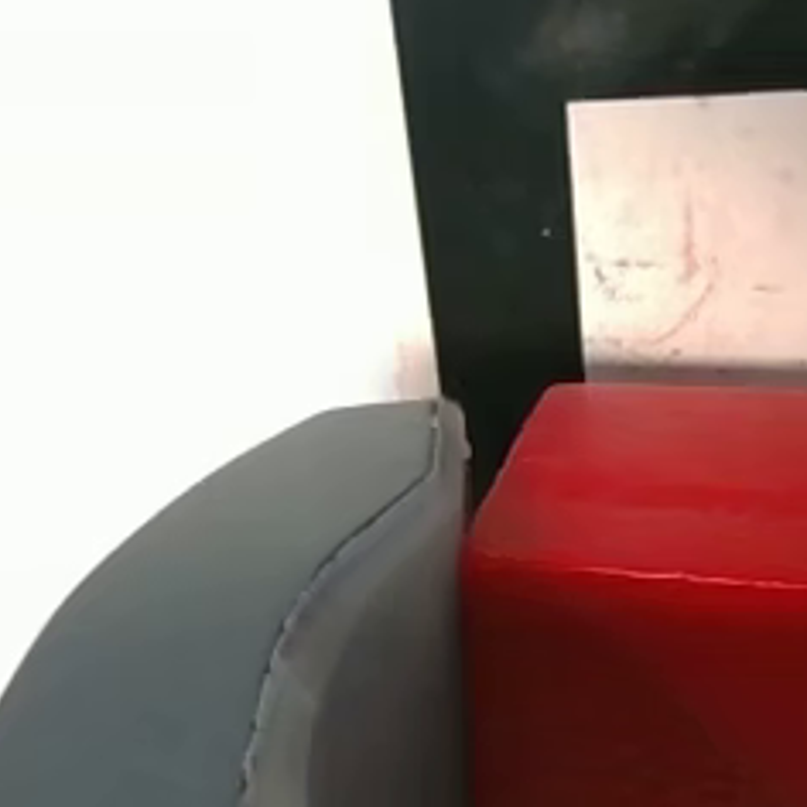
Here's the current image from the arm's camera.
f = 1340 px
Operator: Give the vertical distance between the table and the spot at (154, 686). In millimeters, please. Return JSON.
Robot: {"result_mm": 82}
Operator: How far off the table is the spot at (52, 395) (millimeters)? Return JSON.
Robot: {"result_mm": 0}
